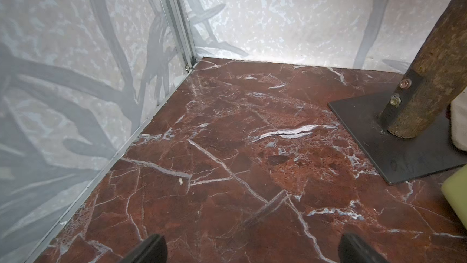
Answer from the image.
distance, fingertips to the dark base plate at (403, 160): 22.4 centimeters.
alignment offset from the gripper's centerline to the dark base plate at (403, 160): Right: 18.4 centimeters, down: 3.2 centimeters.
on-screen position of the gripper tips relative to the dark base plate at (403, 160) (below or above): Below.
